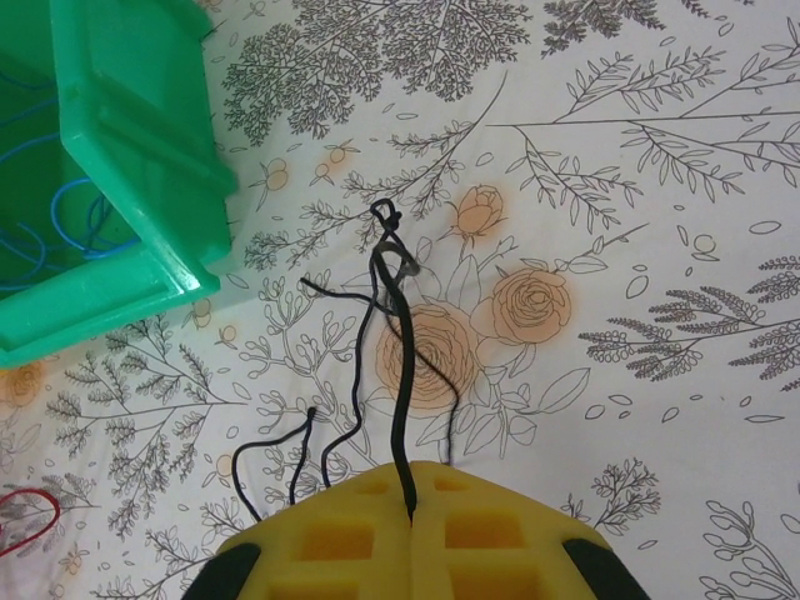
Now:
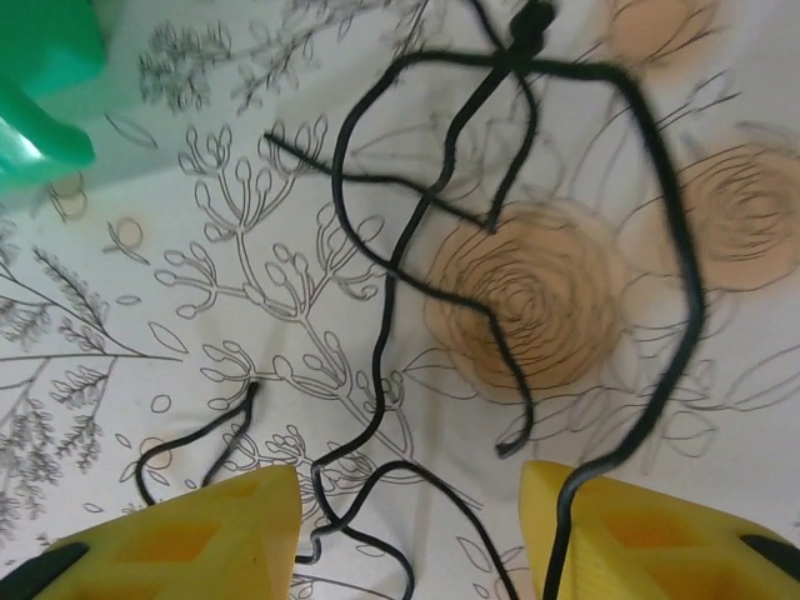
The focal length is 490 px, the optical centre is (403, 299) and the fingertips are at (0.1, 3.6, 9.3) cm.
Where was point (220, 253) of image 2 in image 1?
[274, 340]
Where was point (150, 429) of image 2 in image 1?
[224, 449]
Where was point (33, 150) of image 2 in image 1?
[196, 282]
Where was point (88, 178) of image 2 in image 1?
[213, 305]
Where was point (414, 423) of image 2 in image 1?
[371, 433]
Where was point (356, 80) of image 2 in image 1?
[344, 251]
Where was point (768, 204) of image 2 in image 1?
[541, 296]
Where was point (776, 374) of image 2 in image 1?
[562, 390]
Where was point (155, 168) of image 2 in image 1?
[246, 298]
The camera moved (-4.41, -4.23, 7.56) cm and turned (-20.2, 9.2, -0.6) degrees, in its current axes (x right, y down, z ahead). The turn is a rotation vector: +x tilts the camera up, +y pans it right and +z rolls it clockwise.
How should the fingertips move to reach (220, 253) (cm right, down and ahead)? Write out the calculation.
Match in image 1: (274, 340)
Lens distortion: small
With the camera's turn undone = (274, 340) rotated by (20.2, -9.2, 0.6) degrees = (179, 159)
Parallax in y = 159 - 253 = -94 px
Pixels from centre = 159 - 299 = -140 px
Depth = (focal length × move down - pixels from centre × move ahead) / parallax = (490 × (-4.23) - (-140) × 7.56) / (-94) = (-2072.7 - (-1058.4)) / (-94) = -1014.3 / (-94) = 10.8 cm
Right of the camera = (x - centre x) × depth / focal length = (220 - 403) × 10.8 / 490 = -4.0 cm
Down from the camera = (y - centre y) × depth / focal length = (253 - 299) × 10.8 / 490 = -1.0 cm
From the fingertips = (right, down, depth) - fingertips = (-4.0, -1.0, 10.8) - (0.1, 3.6, 9.3) = (-4.1, -4.6, 1.5) cm
Between the fingers? no
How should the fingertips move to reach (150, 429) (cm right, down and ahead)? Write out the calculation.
Match in image 1: (224, 449)
Lens distortion: small
With the camera's turn undone = (224, 449) rotated by (20.2, -9.2, 0.6) degrees = (138, 273)
Parallax in y = 273 - 429 = -156 px
Pixels from centre = 273 - 299 = -26 px
Depth = (focal length × move down - pixels from centre × move ahead) / parallax = (490 × (-4.23) - (-26) × 7.56) / (-156) = (-2072.7 - (-196.56)) / (-156) = -1876.14 / (-156) = 12.0 cm
Right of the camera = (x - centre x) × depth / focal length = (150 - 403) × 12.0 / 490 = -6.2 cm
Down from the camera = (y - centre y) × depth / focal length = (429 - 299) × 12.0 / 490 = 3.2 cm
From the fingertips = (right, down, depth) - fingertips = (-6.2, 3.2, 12.0) - (0.1, 3.6, 9.3) = (-6.3, -0.4, 2.7) cm
Between the fingers? no
